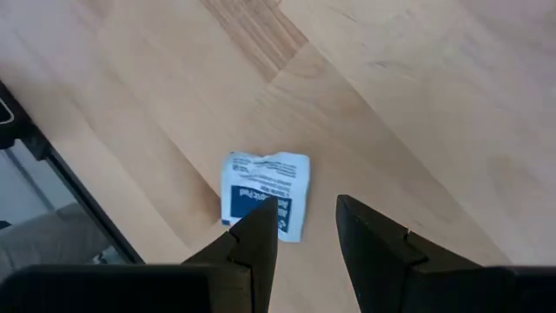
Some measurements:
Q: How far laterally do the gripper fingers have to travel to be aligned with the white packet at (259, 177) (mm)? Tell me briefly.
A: 21 millimeters left, roughly.
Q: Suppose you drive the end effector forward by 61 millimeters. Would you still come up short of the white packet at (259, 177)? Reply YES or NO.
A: NO
